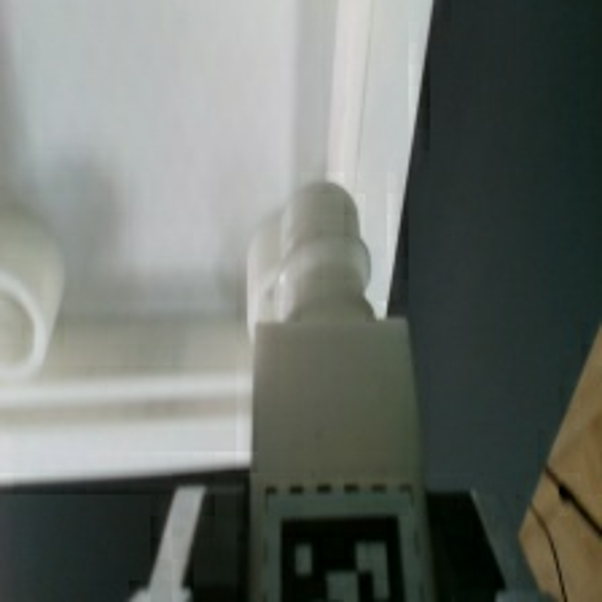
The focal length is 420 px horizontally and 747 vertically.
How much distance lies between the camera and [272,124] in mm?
174

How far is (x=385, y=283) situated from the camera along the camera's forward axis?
181 millimetres

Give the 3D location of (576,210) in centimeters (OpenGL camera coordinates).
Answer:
(13.8, 2.4, -21.7)

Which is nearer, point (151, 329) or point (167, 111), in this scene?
point (167, 111)

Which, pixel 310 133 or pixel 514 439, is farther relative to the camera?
pixel 514 439

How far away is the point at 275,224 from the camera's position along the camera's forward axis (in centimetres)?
18.6

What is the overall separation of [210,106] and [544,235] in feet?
0.560

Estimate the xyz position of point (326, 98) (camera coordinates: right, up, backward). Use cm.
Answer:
(0.9, 4.5, -17.1)

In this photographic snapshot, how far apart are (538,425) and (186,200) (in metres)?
0.237

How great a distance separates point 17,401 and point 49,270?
0.138 ft

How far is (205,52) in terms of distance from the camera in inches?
6.42

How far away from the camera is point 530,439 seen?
0.283 metres

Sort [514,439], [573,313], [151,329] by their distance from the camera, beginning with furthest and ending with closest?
[514,439], [573,313], [151,329]

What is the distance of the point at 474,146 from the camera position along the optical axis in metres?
0.195

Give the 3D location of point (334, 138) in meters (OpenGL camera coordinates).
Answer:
(0.012, 0.035, -0.167)

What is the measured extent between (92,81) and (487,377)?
22.4cm

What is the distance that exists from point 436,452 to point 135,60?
0.710 ft

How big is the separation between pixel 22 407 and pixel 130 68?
0.332 feet

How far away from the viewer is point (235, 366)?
0.195 m

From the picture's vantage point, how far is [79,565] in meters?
0.269

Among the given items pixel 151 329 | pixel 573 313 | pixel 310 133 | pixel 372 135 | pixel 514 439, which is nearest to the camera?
pixel 372 135

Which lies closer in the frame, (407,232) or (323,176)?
(323,176)

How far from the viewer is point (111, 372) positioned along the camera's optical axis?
0.191 meters
